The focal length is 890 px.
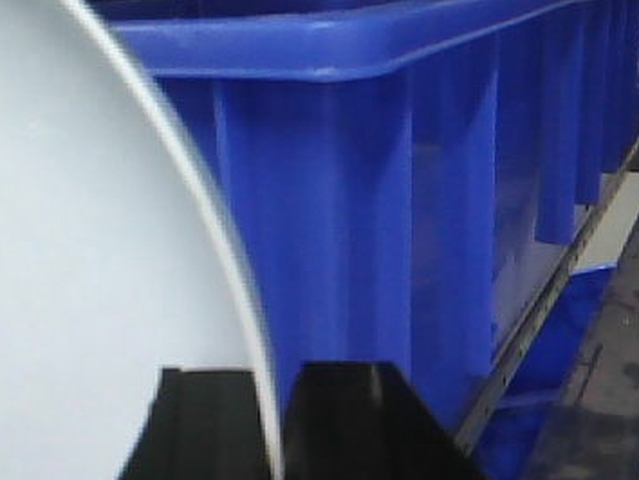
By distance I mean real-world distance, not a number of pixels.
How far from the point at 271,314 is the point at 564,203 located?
11.82 inches

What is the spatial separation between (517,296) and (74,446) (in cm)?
33.8

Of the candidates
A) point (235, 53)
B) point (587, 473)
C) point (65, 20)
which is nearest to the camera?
point (65, 20)

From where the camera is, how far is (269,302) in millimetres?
286

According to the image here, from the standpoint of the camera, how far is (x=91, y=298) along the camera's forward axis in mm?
142

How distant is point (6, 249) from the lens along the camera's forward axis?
144 millimetres

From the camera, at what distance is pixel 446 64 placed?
32.6cm

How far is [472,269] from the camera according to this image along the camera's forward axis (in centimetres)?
37.1

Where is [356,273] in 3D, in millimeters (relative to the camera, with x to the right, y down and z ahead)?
(12, 11, 283)

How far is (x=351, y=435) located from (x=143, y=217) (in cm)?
5.4

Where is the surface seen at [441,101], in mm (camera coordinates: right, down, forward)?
(45, -51, 329)

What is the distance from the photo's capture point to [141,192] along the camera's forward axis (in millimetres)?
134

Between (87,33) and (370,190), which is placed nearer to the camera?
(87,33)

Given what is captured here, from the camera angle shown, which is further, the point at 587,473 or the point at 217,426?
the point at 587,473

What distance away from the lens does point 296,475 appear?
0.094m

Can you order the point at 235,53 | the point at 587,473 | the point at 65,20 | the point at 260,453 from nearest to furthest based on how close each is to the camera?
the point at 260,453
the point at 65,20
the point at 235,53
the point at 587,473

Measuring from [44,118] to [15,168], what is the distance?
0.035ft

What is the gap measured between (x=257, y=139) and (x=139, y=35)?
0.045 metres

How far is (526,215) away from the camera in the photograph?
47.4cm

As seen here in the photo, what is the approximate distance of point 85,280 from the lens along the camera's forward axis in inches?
5.58

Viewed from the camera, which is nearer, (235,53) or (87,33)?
(87,33)

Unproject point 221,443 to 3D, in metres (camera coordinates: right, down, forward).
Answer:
(-0.011, 0.022, 0.098)

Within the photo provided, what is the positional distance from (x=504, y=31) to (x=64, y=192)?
0.874 feet
